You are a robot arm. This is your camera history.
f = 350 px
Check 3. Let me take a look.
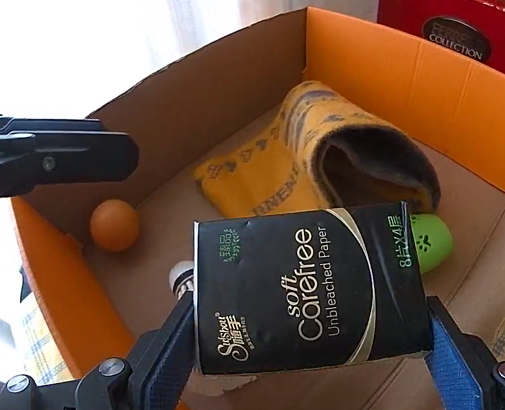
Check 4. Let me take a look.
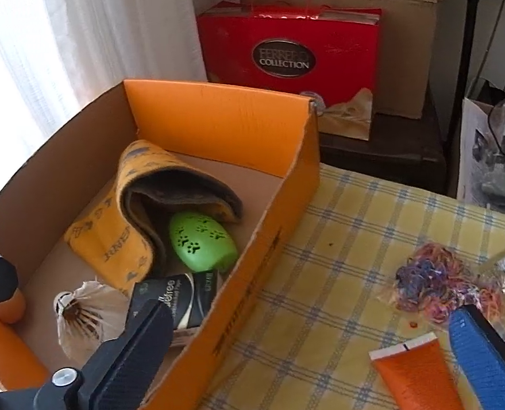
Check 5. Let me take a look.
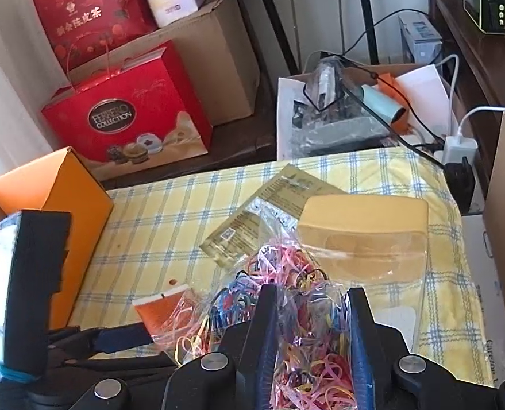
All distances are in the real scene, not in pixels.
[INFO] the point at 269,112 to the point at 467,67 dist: 438 millimeters
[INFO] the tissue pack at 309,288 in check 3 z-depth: 101 millimeters
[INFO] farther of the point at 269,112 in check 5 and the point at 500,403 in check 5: the point at 269,112 in check 5
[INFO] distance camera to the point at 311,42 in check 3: 311 millimeters
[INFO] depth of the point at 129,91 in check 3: 241 millimeters
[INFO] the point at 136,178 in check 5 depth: 785 millimeters
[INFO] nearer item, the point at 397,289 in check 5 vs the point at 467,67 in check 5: the point at 397,289 in check 5
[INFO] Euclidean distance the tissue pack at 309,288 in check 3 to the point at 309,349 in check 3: 18 millimeters
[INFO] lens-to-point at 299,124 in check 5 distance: 639 millimeters
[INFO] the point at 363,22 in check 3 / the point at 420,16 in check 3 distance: 302 millimeters
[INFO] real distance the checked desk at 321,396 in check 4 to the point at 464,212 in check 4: 213 millimeters
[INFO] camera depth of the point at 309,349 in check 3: 93 millimeters
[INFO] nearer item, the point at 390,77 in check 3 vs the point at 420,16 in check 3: the point at 390,77 in check 3
